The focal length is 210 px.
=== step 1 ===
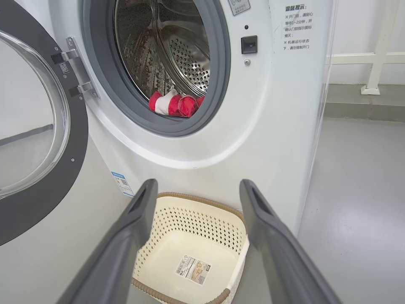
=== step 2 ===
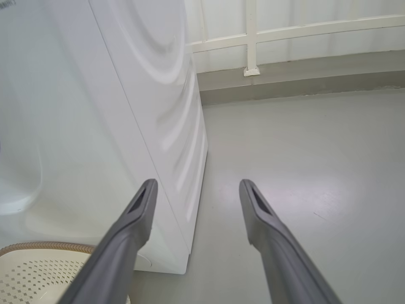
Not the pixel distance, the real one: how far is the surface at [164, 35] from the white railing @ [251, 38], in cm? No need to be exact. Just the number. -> 65
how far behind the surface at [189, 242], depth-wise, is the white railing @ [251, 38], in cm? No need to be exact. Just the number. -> 42
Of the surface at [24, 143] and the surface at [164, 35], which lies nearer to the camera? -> surface at [24, 143]
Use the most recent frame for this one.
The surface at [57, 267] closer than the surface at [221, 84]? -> yes
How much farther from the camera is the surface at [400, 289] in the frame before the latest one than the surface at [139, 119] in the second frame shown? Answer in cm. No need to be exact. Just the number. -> 17
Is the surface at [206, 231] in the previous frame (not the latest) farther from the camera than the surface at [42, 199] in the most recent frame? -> yes
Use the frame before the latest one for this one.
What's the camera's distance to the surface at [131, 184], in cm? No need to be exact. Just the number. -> 66
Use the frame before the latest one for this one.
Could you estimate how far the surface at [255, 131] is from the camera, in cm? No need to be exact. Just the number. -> 34
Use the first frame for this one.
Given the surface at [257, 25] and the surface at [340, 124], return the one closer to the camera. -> surface at [257, 25]
